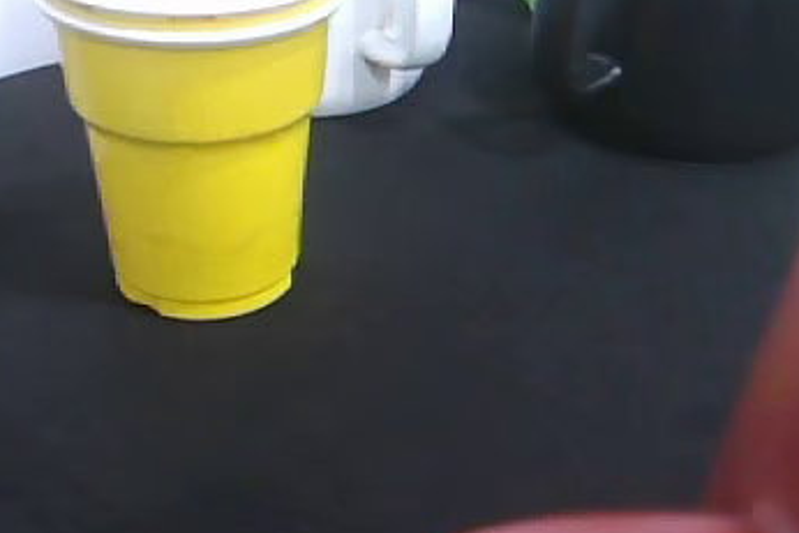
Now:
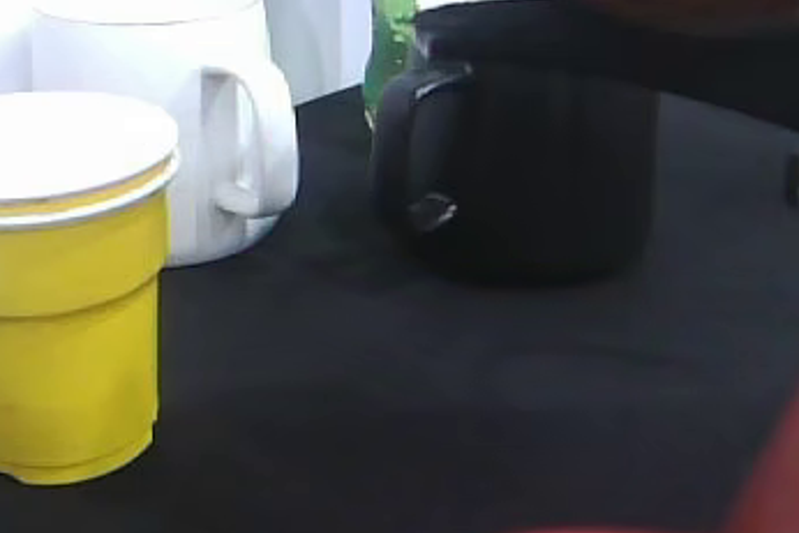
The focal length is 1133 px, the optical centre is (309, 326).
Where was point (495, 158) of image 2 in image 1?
[669, 17]
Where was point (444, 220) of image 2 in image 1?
[604, 83]
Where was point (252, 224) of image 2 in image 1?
[397, 77]
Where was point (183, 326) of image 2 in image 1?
[322, 176]
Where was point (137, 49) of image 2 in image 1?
out of view
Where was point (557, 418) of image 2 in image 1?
[717, 296]
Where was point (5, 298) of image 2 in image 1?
[161, 121]
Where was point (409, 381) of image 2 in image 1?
[559, 248]
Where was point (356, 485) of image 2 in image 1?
[502, 346]
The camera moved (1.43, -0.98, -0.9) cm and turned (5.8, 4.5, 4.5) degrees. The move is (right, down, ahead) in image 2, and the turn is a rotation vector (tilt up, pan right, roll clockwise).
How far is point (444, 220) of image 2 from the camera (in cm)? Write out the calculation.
Same point in image 1: (604, 83)
Lens distortion: small
Corrected for the turn = (604, 83) rotated by (-5.8, -4.5, -4.5) degrees = (492, 186)
Disparity in x = 492 − 444 = 48 px
Pixels from centre = 492 − 309 = 183 px
Depth = (focal length × move right − pixels from centre × move ahead) / disparity = (1133 × 1.43 − 183 × (-0.9)) / 48 = (1620.19 − (-164.7)) / 48 = 1784.89 / 48 = 37.2 cm
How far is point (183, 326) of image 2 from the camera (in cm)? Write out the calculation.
Same point in image 1: (322, 176)
Lens distortion: small
Corrected for the turn = (322, 176) rotated by (-5.8, -4.5, -4.5) degrees = (226, 294)
Disparity in x = 226 − 183 = 43 px
Pixels from centre = 226 − 309 = -83 px
Depth = (focal length × move right − pixels from centre × move ahead) / disparity = (1133 × 1.43 − (-83) × (-0.9)) / 43 = (1620.19 − 74.7) / 43 = 1545.49 / 43 = 35.9 cm
